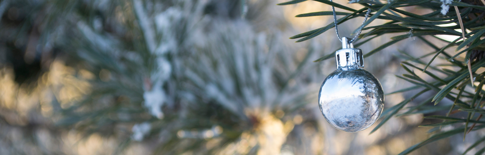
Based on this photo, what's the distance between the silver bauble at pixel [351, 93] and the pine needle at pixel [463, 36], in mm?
48
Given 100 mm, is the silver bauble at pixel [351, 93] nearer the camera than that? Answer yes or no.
no
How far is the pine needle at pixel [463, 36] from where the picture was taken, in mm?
129
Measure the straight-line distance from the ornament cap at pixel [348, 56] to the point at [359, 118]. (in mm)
29
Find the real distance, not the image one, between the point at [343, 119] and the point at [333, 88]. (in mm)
15
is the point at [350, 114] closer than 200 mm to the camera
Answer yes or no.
yes
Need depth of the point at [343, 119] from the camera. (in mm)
154
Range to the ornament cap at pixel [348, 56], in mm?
158
